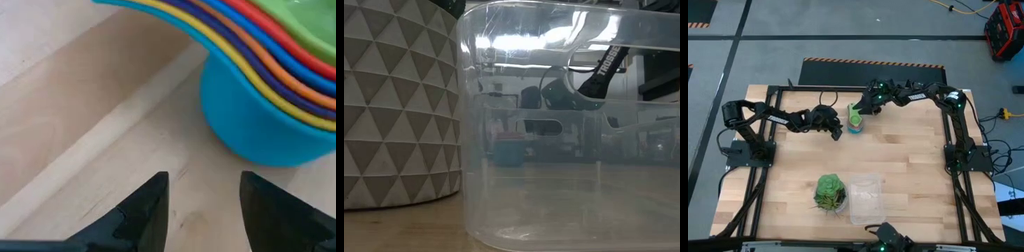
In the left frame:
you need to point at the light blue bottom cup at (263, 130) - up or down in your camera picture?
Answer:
up
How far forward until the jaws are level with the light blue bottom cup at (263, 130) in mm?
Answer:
approximately 13 millimeters
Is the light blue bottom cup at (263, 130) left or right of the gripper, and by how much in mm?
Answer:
right by 25 millimeters
